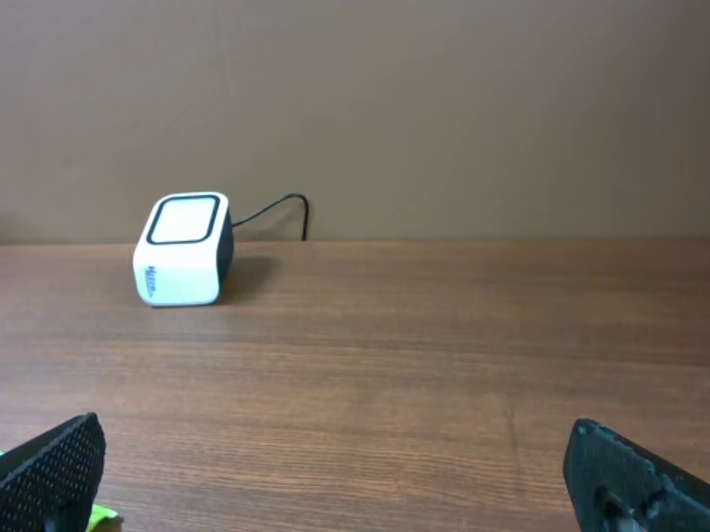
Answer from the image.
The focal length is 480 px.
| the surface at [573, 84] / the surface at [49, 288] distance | 25 inches |
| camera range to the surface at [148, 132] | 23 inches |
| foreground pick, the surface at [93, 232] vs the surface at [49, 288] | the surface at [49, 288] |
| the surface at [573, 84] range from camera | 21 inches |
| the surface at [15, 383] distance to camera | 16 inches |
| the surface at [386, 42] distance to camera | 21 inches |
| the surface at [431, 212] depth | 24 inches |
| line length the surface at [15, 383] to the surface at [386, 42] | 19 inches |
